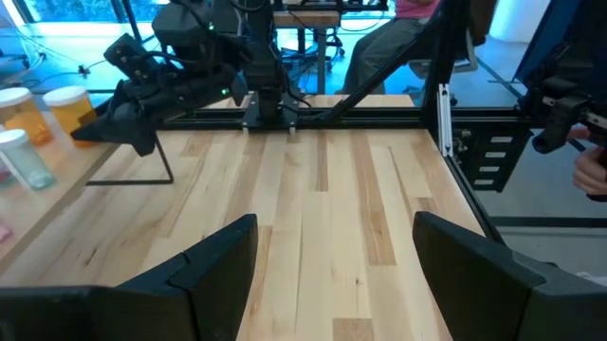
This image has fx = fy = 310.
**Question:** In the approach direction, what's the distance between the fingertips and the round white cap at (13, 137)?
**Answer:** I'd say 19.4 cm.

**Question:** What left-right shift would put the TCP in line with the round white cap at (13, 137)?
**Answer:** Close to 29.8 cm to the left.

